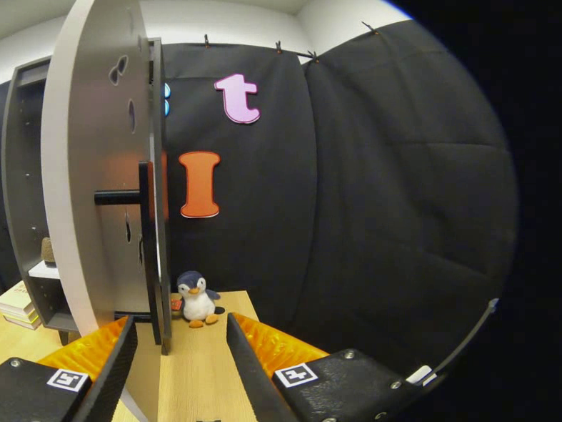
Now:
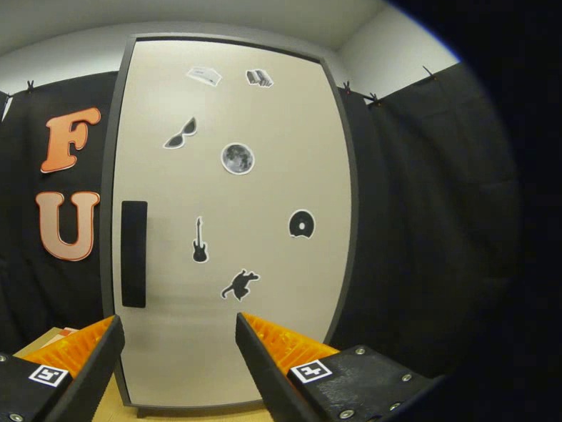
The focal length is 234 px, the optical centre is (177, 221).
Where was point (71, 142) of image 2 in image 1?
hidden
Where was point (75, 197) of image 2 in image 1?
hidden
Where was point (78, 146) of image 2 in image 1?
hidden
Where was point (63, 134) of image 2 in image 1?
hidden
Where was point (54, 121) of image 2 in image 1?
hidden
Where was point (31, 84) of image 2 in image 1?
out of view
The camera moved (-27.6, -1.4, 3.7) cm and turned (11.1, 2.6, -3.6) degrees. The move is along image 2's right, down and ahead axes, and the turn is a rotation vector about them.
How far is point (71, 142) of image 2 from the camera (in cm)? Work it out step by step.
Match in image 1: hidden, so can't triangulate
Depth by eye ≈ 82.9 cm
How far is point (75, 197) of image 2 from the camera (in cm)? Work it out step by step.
Match in image 1: hidden, so can't triangulate
Depth by eye ≈ 81.4 cm
